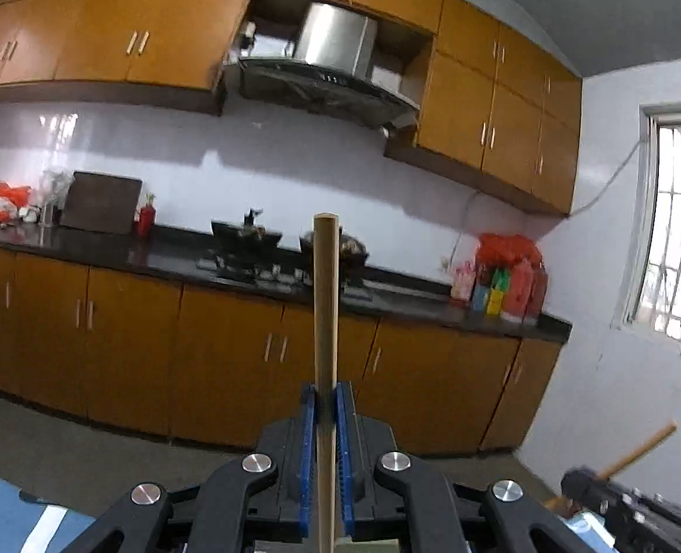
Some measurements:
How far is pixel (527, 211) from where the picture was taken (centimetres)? 214.2
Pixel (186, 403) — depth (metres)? 1.270
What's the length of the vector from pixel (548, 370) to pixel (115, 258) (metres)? 2.181
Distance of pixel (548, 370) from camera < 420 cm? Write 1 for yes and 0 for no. 1
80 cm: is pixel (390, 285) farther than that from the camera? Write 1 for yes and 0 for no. 1
